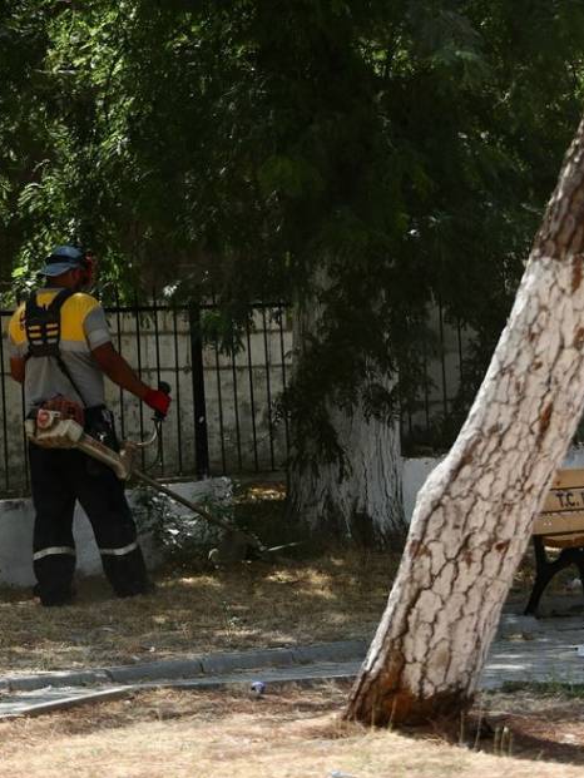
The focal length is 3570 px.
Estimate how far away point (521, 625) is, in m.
20.406
